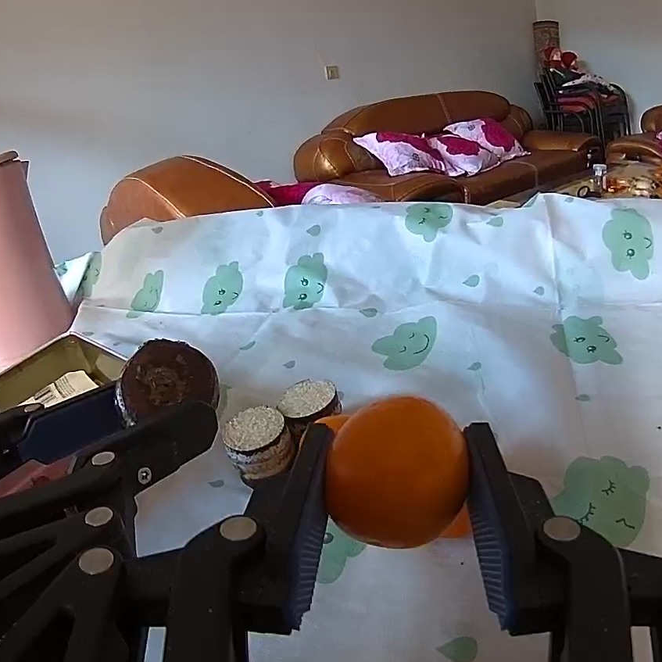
> Starting at the camera, which would the arm touch after the longer straight move, the pink kettle or the orange located at (x=395, y=489)?
1) the orange 2) the pink kettle
2) the pink kettle
> Where would you grab the pink kettle, its right or left side, to pull it in toward the middle of the image?
1) left 2) right
2) right
> When the wrist drifts left in the image from above the pink kettle, is it going away from or toward the orange located at (x=395, y=489)?
1) toward 2) away from
2) away from
